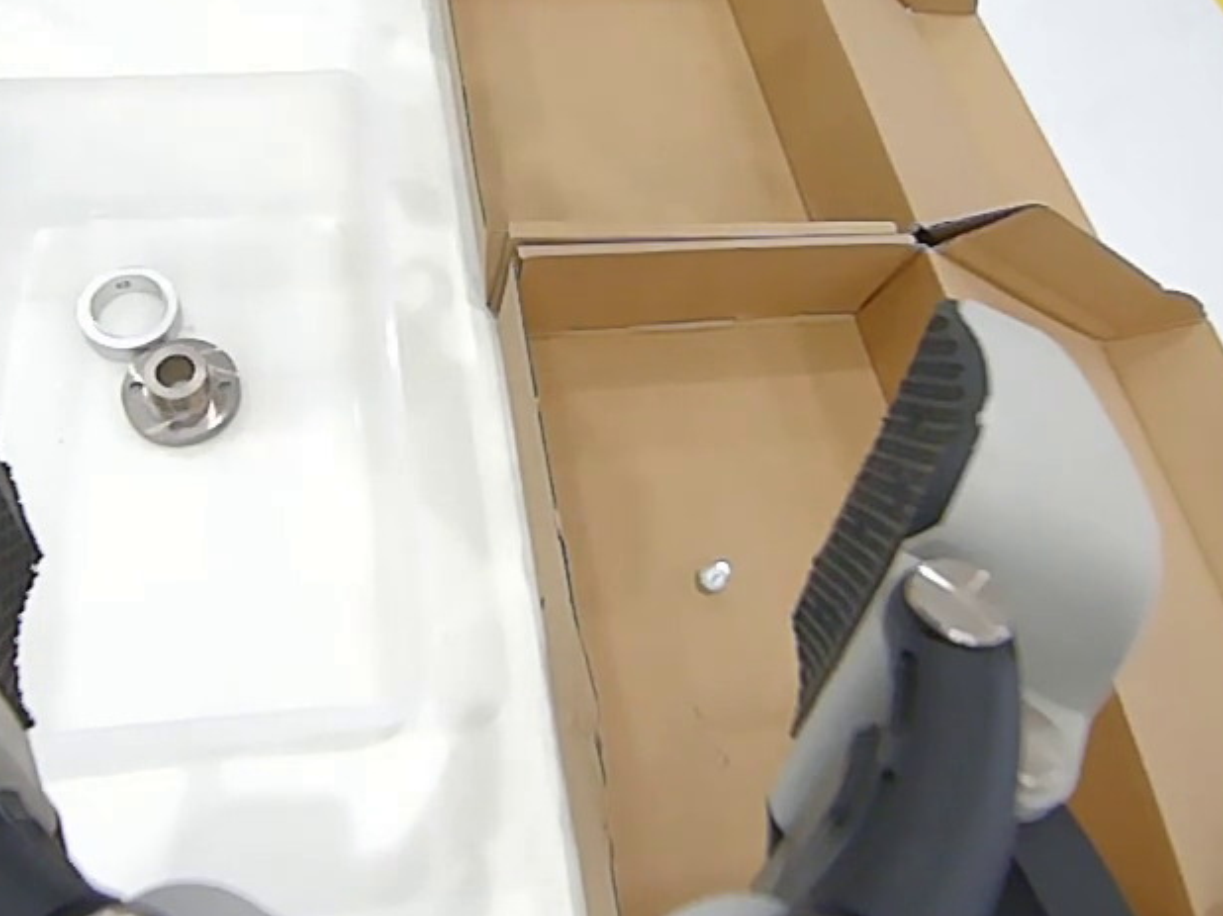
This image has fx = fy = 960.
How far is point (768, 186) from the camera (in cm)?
57.7
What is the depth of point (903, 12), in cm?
73.6
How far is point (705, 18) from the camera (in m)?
0.65
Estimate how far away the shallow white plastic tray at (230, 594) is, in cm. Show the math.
Actual span ≈ 30.6 cm
Opposite edges: (109, 79), (170, 761)
Span in pixels = √((170 - 109)² + (761 - 79)²) = 685 px
Depth = focal length · actual span / span in pixels = 960 · 30.6 / 685 = 42.9 cm
